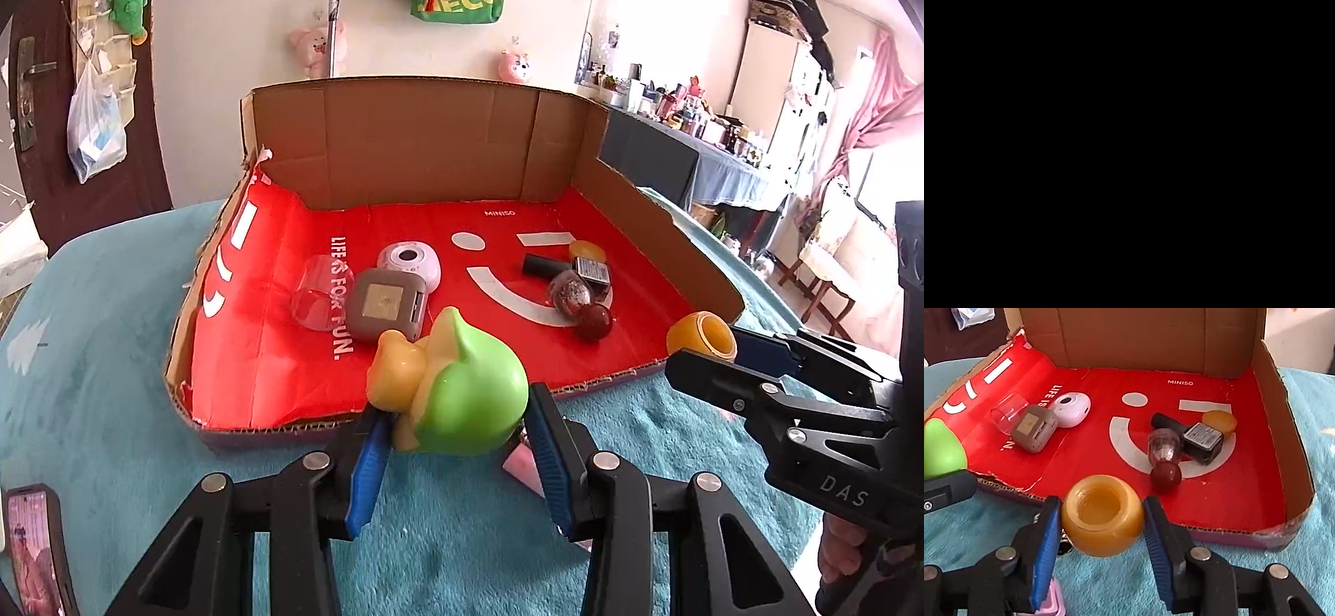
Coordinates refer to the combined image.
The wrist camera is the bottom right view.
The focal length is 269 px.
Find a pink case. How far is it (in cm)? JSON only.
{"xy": [1048, 607], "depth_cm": 14.3}
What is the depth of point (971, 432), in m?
0.297
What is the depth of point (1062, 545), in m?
0.192
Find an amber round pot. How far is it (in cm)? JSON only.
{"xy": [1103, 514], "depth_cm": 11.1}
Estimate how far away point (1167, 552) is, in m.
0.077
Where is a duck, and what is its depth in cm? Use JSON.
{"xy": [939, 451], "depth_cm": 14.1}
